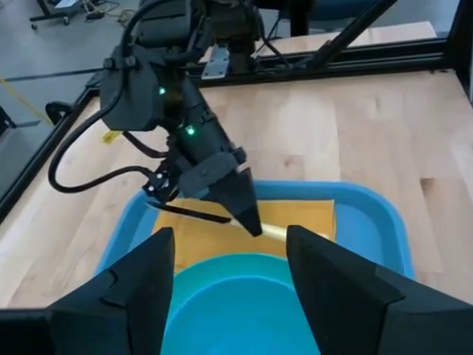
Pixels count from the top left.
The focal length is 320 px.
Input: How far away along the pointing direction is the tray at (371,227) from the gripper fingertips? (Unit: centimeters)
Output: 24.0
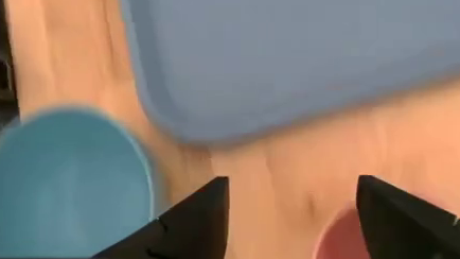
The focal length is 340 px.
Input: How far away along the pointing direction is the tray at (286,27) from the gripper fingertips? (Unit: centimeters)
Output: 21.2
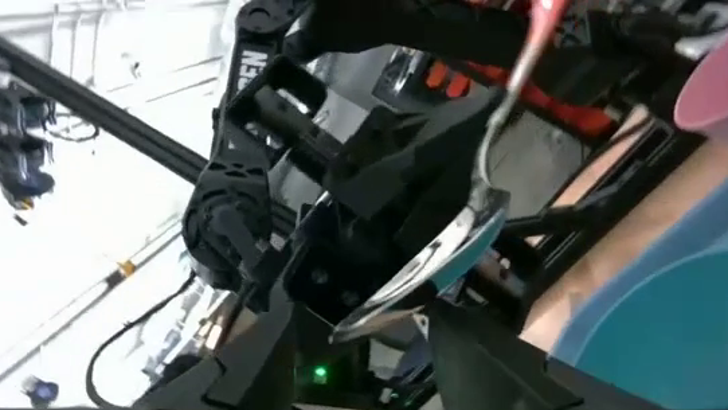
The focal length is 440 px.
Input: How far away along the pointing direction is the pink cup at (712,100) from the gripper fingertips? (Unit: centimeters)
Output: 19.3
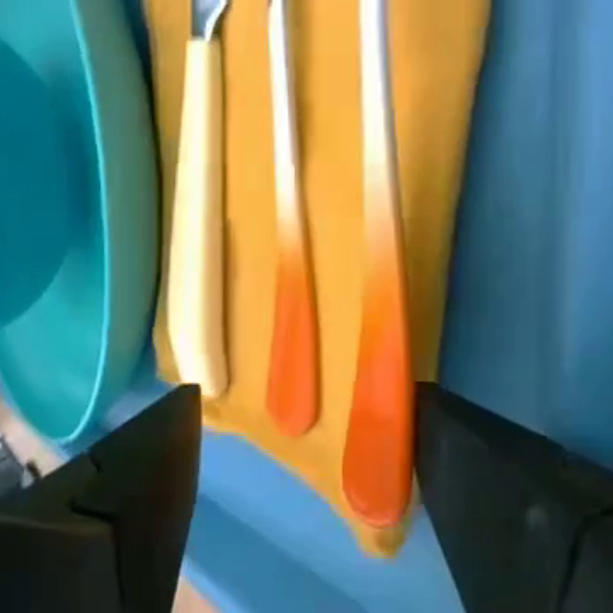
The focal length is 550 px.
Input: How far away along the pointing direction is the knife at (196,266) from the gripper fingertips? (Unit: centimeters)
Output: 6.9
